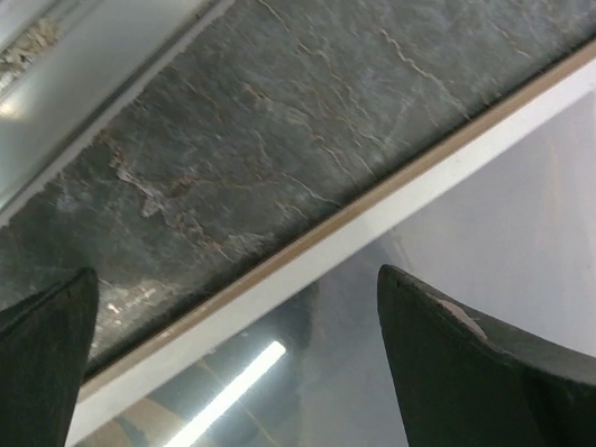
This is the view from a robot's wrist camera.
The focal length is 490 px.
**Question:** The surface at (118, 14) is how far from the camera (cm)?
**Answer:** 12.6

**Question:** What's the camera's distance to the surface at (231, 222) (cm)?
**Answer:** 16.2

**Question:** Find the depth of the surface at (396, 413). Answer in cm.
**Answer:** 22.6

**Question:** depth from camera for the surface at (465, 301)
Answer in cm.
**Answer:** 22.4

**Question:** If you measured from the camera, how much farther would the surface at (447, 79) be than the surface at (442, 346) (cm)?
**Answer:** 8.1

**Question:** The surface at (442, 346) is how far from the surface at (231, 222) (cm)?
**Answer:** 8.1

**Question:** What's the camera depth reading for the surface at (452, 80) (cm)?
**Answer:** 18.6

